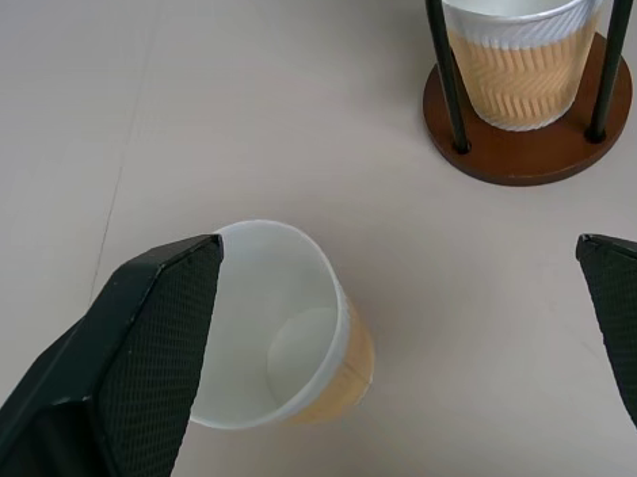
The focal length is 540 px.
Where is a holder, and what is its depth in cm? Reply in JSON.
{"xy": [548, 155], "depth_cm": 26.3}
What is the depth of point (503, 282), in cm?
25.1
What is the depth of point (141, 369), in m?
0.068
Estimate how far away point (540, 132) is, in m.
0.271
